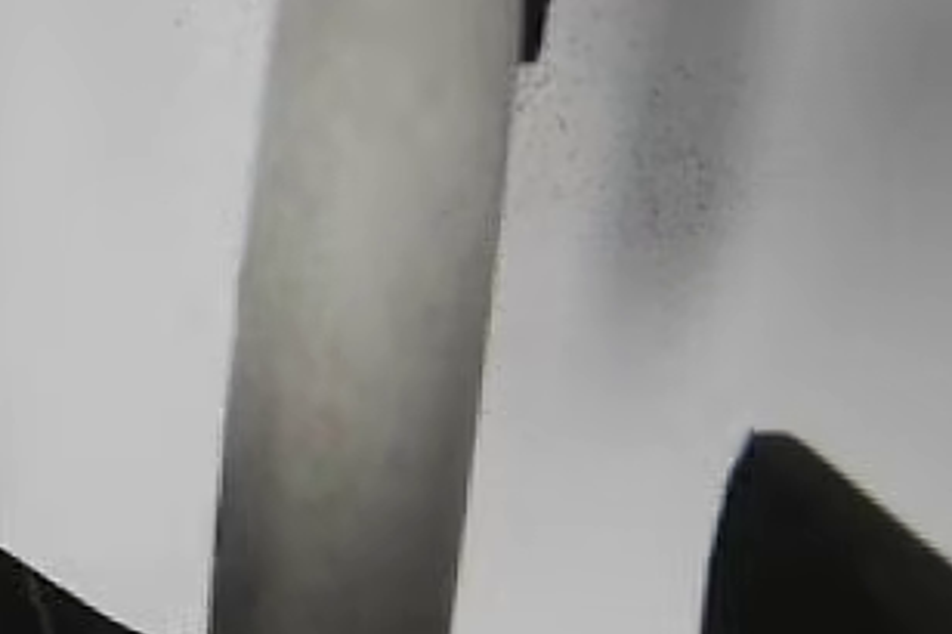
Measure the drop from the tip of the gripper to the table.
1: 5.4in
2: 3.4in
1: 5.4in
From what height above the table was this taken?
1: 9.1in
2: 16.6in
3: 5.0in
1: 9.1in
